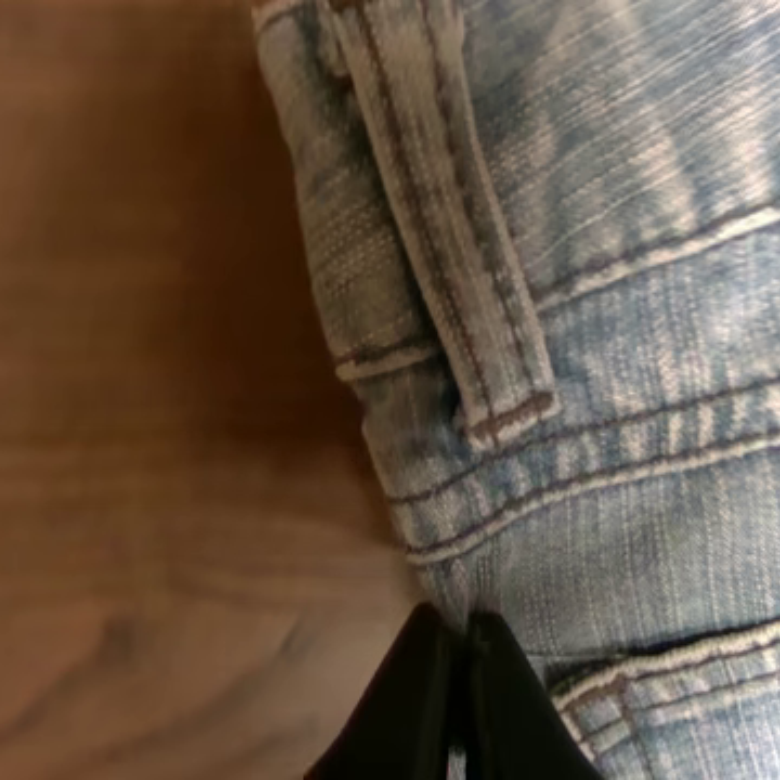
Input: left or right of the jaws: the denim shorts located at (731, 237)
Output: right
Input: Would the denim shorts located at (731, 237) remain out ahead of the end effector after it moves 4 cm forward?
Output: no
